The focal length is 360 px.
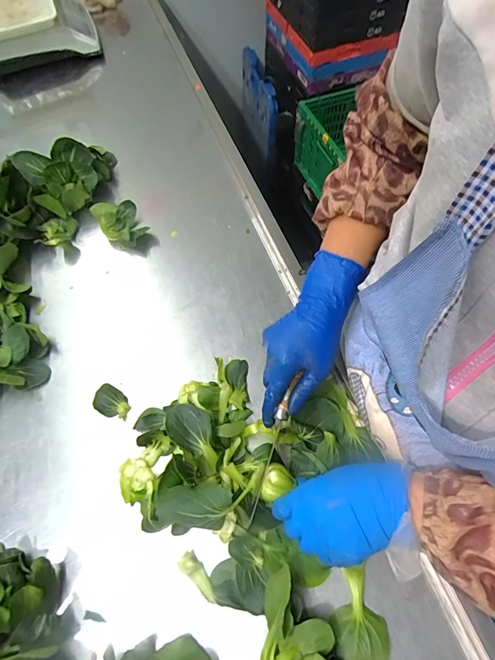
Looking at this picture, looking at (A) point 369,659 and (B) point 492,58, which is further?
(A) point 369,659

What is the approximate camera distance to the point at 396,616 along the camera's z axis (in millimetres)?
331

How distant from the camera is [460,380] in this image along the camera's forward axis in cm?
22.7

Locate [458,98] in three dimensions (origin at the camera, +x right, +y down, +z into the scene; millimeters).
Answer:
(115, -126, 197)

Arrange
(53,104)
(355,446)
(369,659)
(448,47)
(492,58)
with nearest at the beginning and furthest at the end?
(492,58)
(448,47)
(369,659)
(355,446)
(53,104)

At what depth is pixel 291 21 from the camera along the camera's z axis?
3.481ft

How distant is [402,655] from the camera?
0.316 meters

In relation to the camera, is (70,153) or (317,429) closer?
(317,429)

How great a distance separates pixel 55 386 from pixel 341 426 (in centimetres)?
35.6

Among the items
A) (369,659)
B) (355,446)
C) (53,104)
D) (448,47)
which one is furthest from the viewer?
(53,104)

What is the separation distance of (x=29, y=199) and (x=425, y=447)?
61.3cm

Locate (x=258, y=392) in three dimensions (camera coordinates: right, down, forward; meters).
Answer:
(0.013, 0.076, 0.437)

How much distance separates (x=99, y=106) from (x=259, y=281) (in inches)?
31.37

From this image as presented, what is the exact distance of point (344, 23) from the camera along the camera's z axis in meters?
1.002

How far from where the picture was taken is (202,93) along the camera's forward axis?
70.3 centimetres

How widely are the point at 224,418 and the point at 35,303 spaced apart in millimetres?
325

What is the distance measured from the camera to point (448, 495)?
255 millimetres

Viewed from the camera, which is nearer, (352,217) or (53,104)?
(352,217)

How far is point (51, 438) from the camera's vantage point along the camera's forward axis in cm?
42.6

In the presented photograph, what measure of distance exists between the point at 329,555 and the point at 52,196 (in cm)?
58.5

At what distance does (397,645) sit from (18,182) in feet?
2.332

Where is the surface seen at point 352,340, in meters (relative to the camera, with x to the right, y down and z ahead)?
(0.110, 0.011, 0.378)

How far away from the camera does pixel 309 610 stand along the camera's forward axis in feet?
1.111
